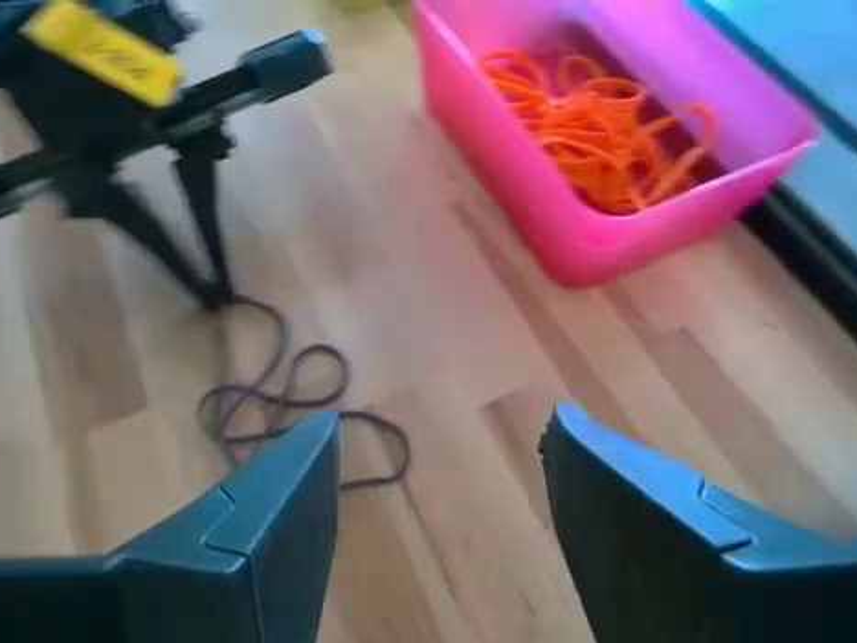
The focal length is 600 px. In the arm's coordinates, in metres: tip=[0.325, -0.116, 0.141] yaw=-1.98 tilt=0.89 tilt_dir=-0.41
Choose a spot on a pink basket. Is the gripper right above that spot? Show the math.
Pink basket: pixel (668, 48)
Where the gripper would land: (420, 569)
Offset right in the image ≈ 0.140 m
Offset up in the image ≈ 0.259 m
Image right, in the arm's axes = (cos(yaw), sin(yaw)) = (cos(-1.98), sin(-1.98)) = (-0.398, -0.917)
Image up, in the arm's axes = (-sin(yaw), cos(yaw)) = (0.917, -0.398)
Move = offset right * image right + offset up * image up = 0.140 * (-0.398, -0.917) + 0.259 * (0.917, -0.398) = (0.182, -0.231) m
New position = tip + move = (0.325, -0.116) + (0.182, -0.231) = (0.507, -0.347) m
Length of the move = sqrt(0.182^2 + (-0.231)^2) = 0.294 m
Lined up (within 0.02 m)? 0.294 >= 0.02, so no
